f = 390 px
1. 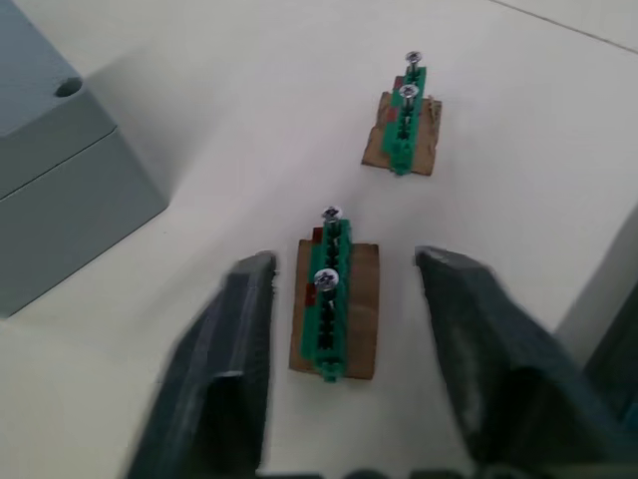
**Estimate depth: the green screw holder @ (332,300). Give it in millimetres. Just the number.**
107

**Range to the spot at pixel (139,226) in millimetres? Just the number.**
148

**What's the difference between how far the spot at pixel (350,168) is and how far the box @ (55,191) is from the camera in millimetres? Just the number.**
32

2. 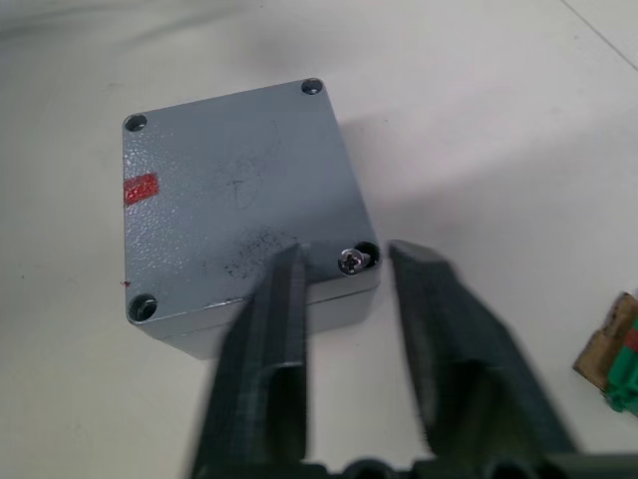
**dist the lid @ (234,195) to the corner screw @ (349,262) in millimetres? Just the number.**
41

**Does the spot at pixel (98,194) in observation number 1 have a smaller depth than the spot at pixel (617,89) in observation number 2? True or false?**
true

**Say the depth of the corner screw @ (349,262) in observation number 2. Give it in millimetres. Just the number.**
103

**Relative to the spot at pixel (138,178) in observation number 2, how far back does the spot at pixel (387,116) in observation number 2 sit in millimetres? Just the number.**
73

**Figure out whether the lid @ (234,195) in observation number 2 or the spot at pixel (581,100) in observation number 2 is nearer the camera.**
lid @ (234,195) in observation number 2

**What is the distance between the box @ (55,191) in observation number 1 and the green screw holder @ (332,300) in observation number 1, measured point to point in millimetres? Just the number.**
89

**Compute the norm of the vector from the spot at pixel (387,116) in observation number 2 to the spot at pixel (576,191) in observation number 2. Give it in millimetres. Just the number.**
93

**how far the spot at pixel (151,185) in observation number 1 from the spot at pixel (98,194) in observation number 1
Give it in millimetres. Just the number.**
18

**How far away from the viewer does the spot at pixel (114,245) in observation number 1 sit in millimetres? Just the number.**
145

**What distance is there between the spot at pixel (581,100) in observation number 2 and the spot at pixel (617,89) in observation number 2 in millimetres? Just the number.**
21

